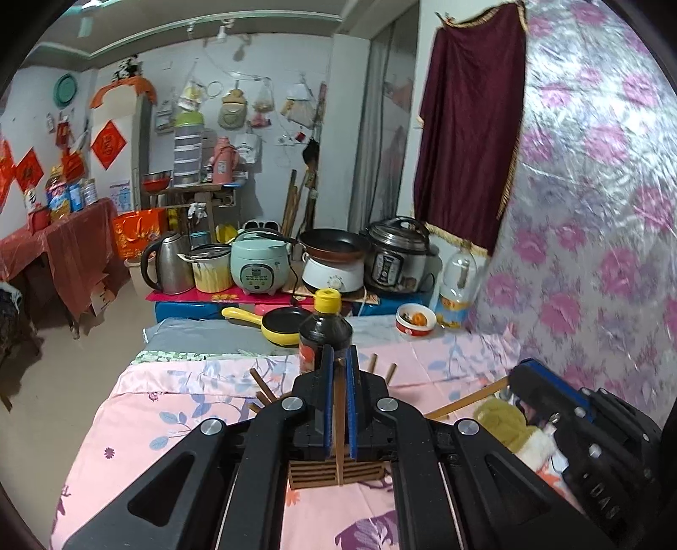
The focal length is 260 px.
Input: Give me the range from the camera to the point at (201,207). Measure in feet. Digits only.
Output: 5.5
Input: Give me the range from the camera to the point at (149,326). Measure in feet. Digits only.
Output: 4.3
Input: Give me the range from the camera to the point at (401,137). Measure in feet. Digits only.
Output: 6.7
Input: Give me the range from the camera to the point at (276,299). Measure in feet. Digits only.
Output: 2.9
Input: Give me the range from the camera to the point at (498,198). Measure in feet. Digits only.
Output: 2.0
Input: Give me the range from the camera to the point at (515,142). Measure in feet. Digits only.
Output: 1.7
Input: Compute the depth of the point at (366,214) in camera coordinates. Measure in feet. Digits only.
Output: 7.3
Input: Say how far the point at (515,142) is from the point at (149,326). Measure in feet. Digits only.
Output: 6.5
